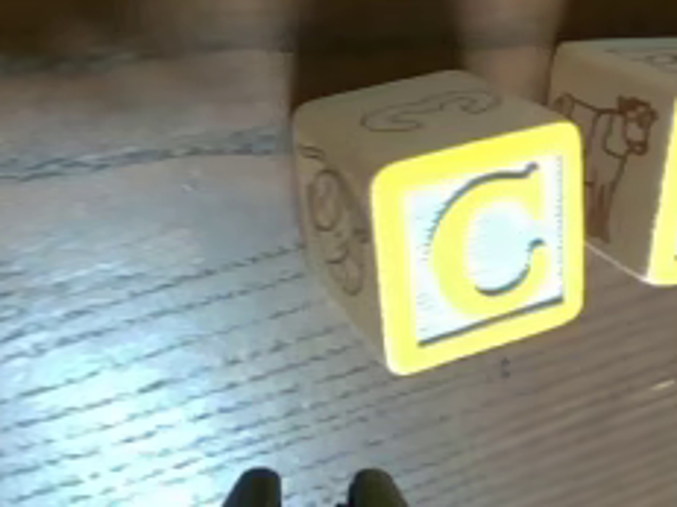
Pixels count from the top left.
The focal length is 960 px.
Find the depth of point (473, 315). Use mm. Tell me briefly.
Roughly 127 millimeters from the viewpoint.
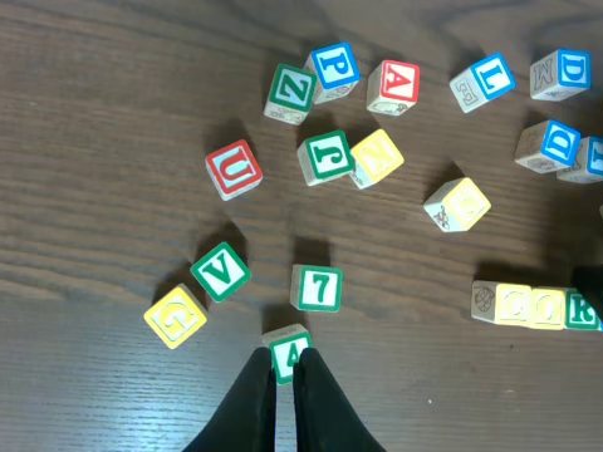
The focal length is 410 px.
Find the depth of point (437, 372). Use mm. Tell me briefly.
Roughly 329 millimeters from the viewpoint.
